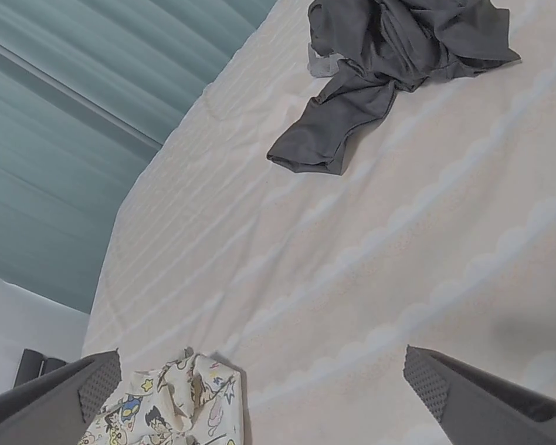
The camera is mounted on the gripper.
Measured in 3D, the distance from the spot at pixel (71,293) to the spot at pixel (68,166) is 110.8 centimetres.
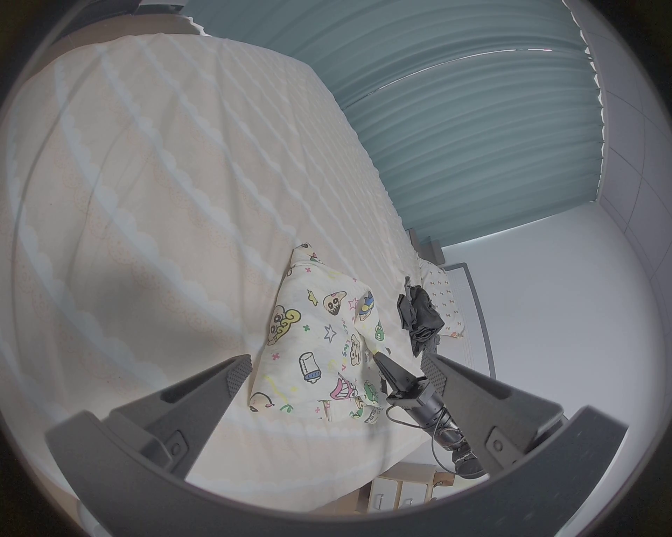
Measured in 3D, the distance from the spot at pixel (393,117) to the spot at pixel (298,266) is 138.3 centimetres.
